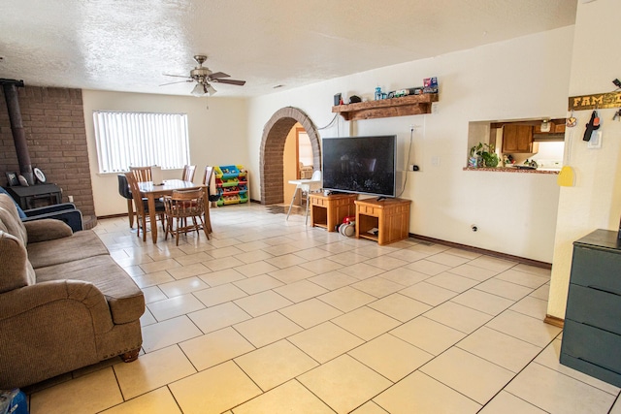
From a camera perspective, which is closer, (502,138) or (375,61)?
(375,61)

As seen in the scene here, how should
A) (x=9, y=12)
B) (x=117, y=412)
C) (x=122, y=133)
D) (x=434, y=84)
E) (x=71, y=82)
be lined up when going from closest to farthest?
(x=117, y=412) → (x=9, y=12) → (x=434, y=84) → (x=71, y=82) → (x=122, y=133)

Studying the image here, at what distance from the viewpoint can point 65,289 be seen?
192 cm

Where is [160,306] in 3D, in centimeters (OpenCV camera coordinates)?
(-123, 82, 292)

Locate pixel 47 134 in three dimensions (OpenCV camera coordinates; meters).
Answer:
(-4.41, -1.22, 5.95)

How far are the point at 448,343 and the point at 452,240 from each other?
2313 mm

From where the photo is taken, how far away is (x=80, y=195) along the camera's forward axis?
6.37m

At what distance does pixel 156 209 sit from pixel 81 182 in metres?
2.28

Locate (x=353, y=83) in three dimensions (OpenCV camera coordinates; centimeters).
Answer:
(64, -183, 529)

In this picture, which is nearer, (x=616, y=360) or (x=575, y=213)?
(x=616, y=360)

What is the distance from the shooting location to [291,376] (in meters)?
2.03

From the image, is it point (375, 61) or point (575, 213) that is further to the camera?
point (375, 61)

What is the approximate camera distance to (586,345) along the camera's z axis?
2.03 meters

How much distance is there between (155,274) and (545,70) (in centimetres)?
436

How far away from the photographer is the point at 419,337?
2.41 meters

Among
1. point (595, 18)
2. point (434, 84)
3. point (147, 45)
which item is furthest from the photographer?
point (434, 84)

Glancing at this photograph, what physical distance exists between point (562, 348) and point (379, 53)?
11.0 feet

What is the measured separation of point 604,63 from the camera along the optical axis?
221 cm

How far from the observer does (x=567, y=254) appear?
2447 mm

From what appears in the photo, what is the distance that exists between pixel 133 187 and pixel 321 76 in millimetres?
3145

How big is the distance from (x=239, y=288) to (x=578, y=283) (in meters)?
2.54

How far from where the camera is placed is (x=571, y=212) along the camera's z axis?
7.93ft

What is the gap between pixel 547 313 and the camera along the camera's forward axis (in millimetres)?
2605
